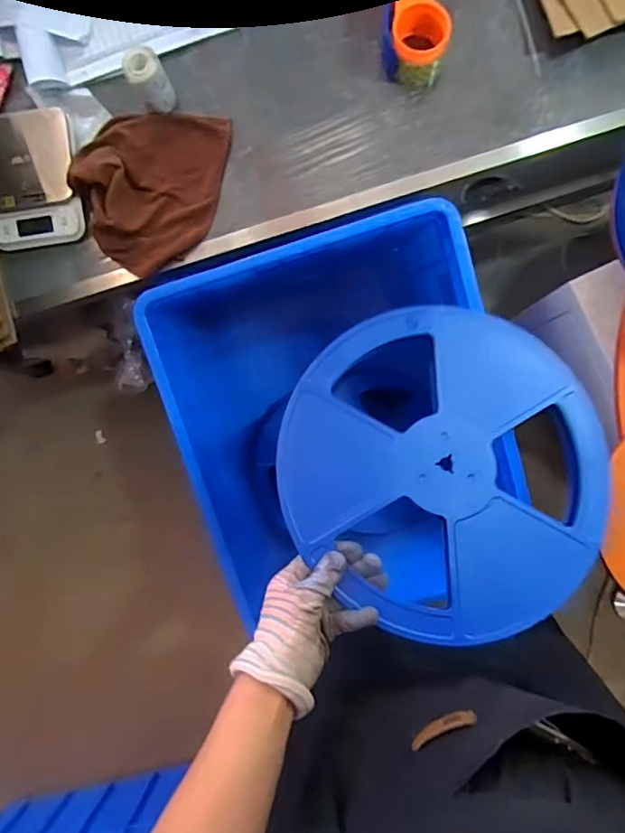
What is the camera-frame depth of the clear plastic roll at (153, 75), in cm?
76.4
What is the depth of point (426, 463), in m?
0.505
